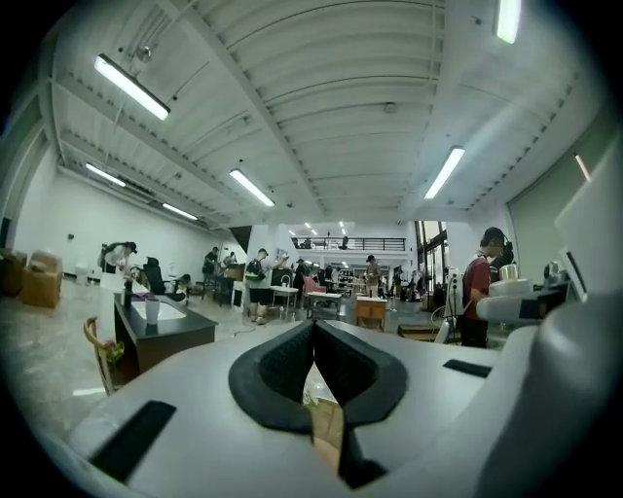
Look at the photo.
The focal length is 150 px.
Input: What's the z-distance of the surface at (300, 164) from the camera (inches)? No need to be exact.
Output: 89 in
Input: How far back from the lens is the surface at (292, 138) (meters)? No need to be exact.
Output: 1.75 m
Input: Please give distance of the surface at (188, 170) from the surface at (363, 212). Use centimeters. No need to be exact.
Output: 401 cm
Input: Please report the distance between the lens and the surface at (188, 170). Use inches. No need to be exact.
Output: 82 in
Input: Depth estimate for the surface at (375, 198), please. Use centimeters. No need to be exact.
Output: 306 cm
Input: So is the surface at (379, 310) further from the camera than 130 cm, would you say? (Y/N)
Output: Y
